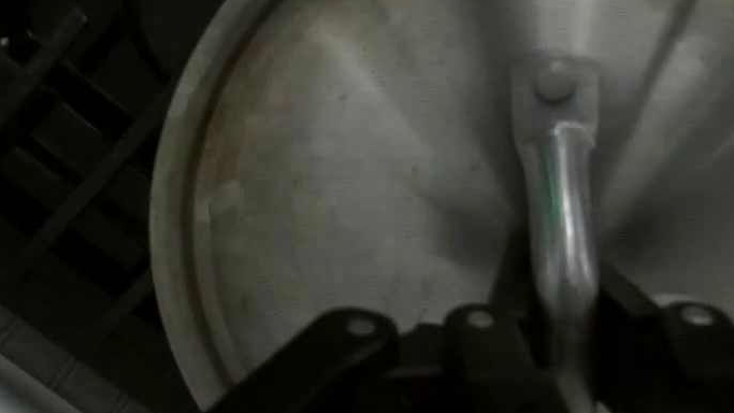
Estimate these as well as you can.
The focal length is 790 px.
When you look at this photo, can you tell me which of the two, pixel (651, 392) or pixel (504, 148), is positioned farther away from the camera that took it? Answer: pixel (504, 148)
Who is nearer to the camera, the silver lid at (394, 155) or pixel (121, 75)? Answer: silver lid at (394, 155)
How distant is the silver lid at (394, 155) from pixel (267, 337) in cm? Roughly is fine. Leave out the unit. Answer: 5
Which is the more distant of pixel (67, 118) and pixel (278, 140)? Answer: pixel (67, 118)
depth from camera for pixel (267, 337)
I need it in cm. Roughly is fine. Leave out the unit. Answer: 19
